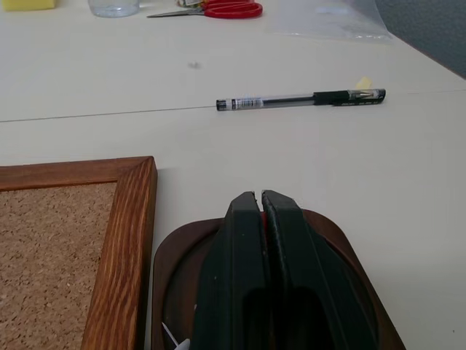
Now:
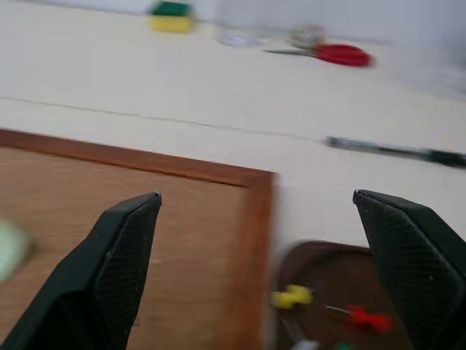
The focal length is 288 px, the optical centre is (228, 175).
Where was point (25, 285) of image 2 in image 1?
out of view
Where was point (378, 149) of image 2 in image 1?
[268, 103]
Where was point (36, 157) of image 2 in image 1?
out of view
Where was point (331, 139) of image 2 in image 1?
[218, 102]
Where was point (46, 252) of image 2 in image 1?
out of view
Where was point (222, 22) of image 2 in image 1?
out of view
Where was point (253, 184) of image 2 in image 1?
[125, 174]
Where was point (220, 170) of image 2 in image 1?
[86, 167]
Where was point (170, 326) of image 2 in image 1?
out of view
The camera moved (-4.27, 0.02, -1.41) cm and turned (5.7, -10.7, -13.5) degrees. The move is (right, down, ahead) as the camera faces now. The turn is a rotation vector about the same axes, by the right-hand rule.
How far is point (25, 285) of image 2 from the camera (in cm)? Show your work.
Match in image 1: out of view, so can't triangulate
Depth ≈ 12.2 cm
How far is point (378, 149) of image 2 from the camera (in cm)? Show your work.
Match in image 1: (268, 103)
Lens distortion: small
Corrected for the turn = (268, 103) rotated by (-5.7, 10.7, 13.5) degrees = (336, 148)
Shift in x = 336 - 378 = -42 px
Pixels from centre = 336 - 228 = 108 px
Depth = (focal length · move right - pixels from centre · move ahead) / shift = (288 · (-4.27) - 108 · (-1.41)) / (-42) = (-1229.76 - (-152.28)) / (-42) = -1077.48 / (-42) = 25.7 cm
